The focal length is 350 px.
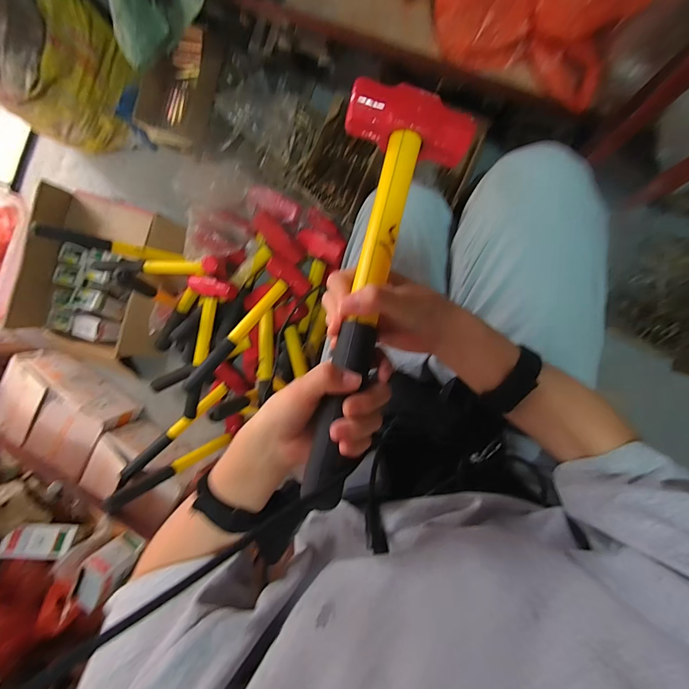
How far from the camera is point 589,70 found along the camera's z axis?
1.450ft

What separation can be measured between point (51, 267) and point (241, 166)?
0.545m

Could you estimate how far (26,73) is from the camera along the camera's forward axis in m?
0.703

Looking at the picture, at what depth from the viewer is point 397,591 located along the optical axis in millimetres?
220

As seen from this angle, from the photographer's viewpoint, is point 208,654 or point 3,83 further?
point 3,83

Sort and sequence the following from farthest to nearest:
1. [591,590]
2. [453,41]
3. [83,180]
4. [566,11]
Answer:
1. [83,180]
2. [453,41]
3. [566,11]
4. [591,590]

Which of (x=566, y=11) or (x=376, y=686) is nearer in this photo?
(x=376, y=686)

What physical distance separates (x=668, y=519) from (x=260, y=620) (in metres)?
0.287

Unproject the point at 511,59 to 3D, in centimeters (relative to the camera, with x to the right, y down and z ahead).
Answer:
(23.1, -39.6, 48.3)

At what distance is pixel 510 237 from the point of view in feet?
1.083

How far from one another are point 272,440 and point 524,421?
227mm

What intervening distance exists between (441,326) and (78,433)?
3.099ft

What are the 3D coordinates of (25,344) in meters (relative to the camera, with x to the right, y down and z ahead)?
(-0.948, 0.001, 1.037)

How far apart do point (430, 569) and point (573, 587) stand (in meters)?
0.087

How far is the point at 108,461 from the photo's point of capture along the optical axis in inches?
33.00

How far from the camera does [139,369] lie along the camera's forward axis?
0.963 m

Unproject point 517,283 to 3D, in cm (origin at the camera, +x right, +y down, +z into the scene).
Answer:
(16.7, -5.9, 33.6)

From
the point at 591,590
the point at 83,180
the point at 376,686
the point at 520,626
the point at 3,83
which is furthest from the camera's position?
the point at 83,180

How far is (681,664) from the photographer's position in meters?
0.164

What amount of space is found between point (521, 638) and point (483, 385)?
18.3cm

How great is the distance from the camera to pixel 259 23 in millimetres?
740

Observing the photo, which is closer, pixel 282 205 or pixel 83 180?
pixel 282 205

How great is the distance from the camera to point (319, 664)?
0.184m
